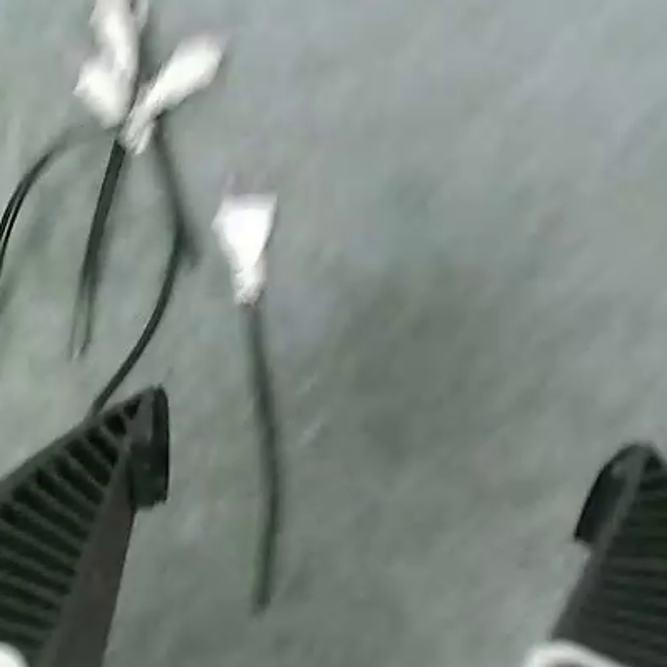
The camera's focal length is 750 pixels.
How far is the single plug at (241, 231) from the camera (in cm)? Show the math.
Physical span ≈ 4.3 cm
Endpoints: (232, 288), (248, 194)
Span in pixels = √((248 − 232)² + (288 − 194)²) = 95 px
Depth = focal length × physical span ÷ span in pixels = 750 × 4.3 ÷ 95 = 33.9 cm
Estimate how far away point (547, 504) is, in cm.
30.7
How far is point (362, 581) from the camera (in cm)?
28.8
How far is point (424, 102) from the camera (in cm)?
35.2
